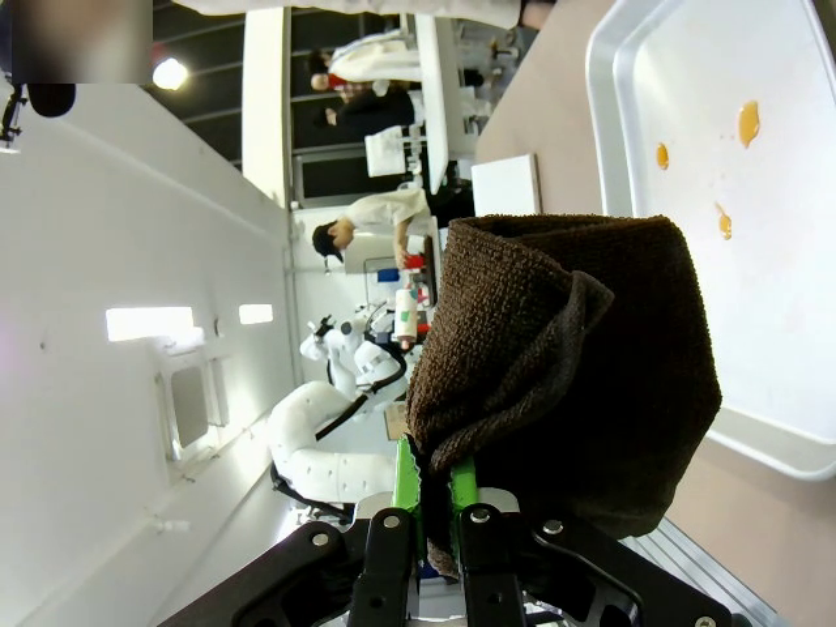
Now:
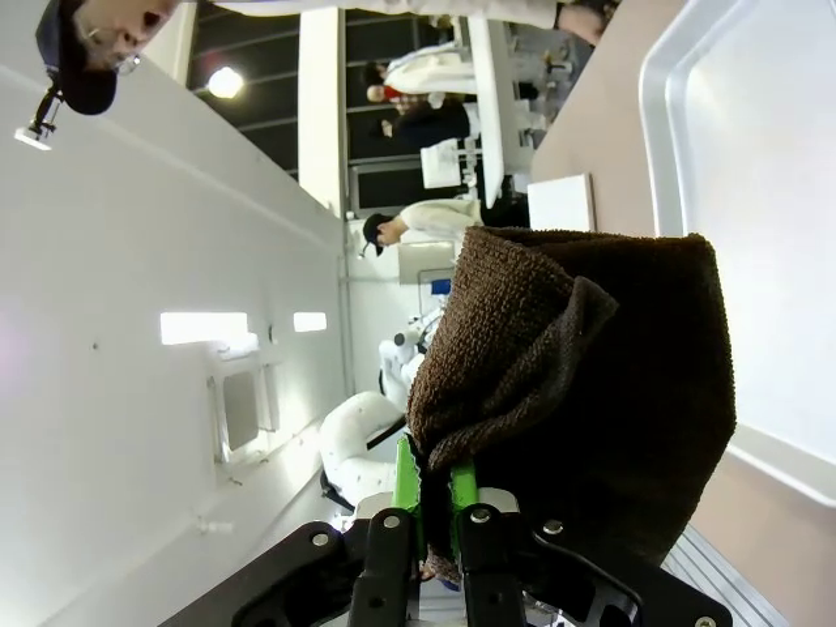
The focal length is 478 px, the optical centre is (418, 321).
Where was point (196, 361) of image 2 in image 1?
[143, 357]
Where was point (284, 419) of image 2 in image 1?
[233, 414]
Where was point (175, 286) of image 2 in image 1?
[120, 282]
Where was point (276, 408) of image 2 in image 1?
[225, 402]
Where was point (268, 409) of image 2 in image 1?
[217, 404]
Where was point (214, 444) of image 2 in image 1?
[165, 442]
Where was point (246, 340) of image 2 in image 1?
[192, 334]
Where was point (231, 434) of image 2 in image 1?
[182, 430]
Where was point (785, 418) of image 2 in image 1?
[745, 391]
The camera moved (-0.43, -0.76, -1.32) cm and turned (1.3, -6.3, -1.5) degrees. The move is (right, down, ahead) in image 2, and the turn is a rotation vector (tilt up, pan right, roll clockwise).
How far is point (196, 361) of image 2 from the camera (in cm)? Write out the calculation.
Same point in image 1: (143, 357)
Lens distortion: too large to triangulate
Depth by eye ≈ 270.7 cm
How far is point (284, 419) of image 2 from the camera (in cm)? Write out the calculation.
Same point in image 1: (233, 414)
Lens distortion: too large to triangulate
Depth by eye ≈ 394.0 cm
